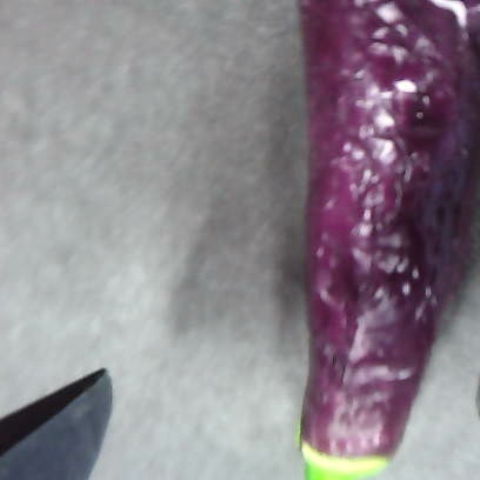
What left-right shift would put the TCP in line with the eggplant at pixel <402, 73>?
0.7in right
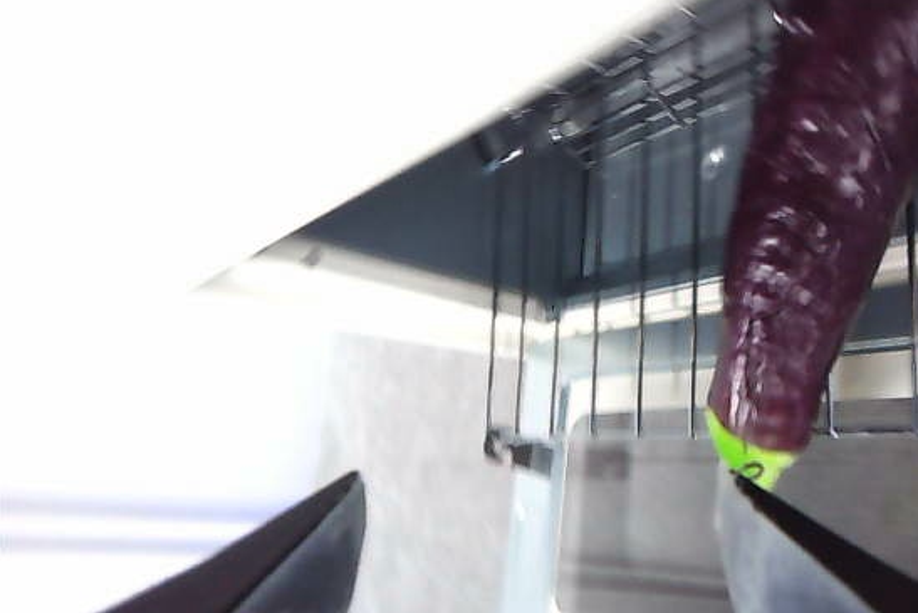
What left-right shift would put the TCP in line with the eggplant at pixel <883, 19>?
2.6in right
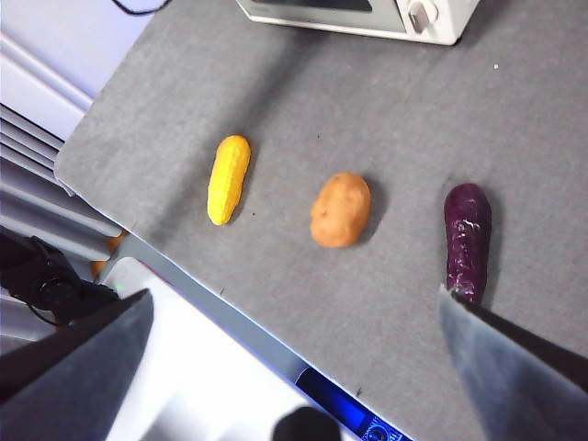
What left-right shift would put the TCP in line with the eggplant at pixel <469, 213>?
6.4in right
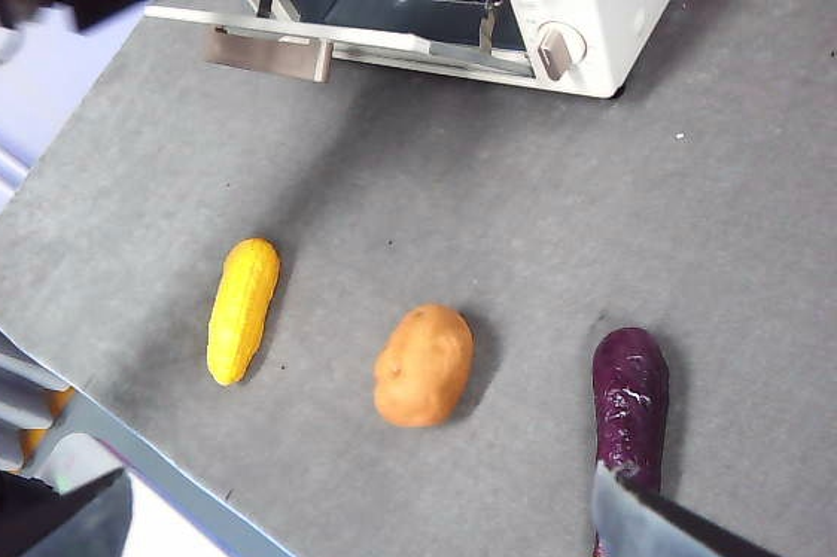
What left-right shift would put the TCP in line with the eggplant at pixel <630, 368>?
6.1in right
